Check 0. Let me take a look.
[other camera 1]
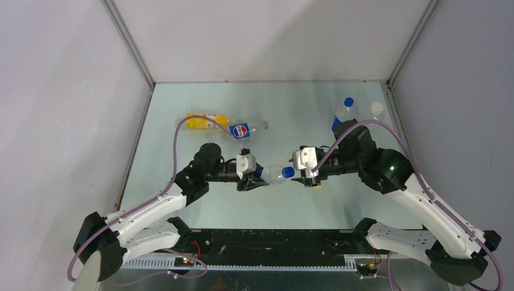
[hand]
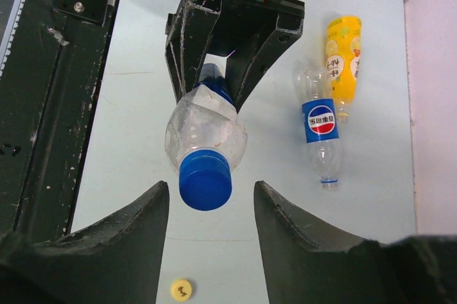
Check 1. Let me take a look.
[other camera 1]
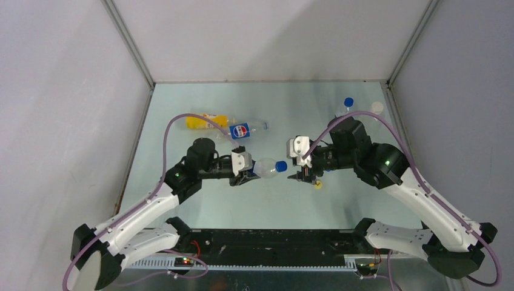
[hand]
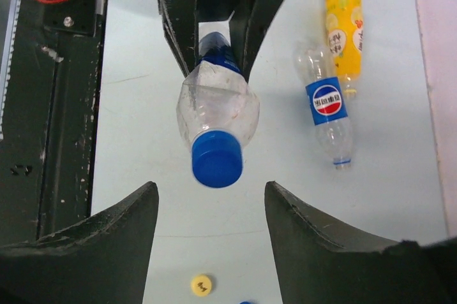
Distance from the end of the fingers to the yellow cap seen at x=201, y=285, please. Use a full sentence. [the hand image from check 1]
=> The distance from the fingertips to the yellow cap seen at x=201, y=285 is 32.2 centimeters.
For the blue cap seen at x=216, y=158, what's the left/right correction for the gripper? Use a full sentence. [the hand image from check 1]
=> The arm's lateral step to align the jaws with the blue cap seen at x=216, y=158 is 0.4 centimeters to the right.
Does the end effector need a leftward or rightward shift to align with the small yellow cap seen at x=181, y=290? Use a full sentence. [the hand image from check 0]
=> The lateral correction needed for the small yellow cap seen at x=181, y=290 is to the left.
